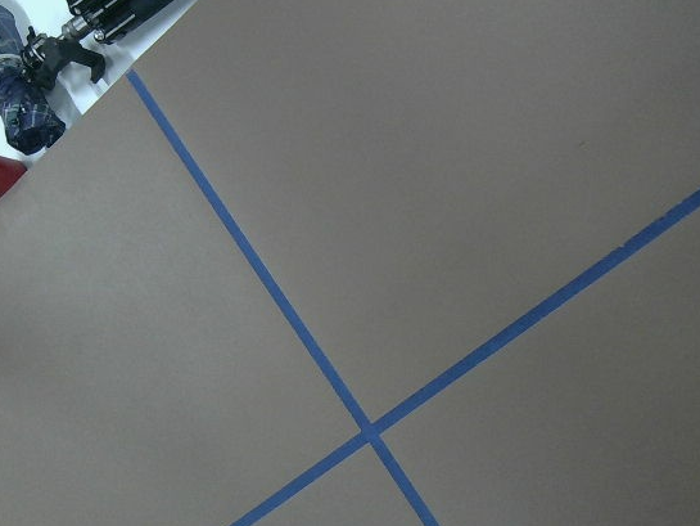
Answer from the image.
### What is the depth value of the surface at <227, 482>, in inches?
About 20.0 inches.

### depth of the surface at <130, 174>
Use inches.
About 22.0 inches.

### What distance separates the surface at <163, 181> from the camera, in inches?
About 21.5 inches.

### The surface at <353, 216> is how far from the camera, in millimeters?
About 485 millimeters.

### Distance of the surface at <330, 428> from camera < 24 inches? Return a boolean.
True

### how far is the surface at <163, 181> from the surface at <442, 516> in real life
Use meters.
About 0.370 meters.

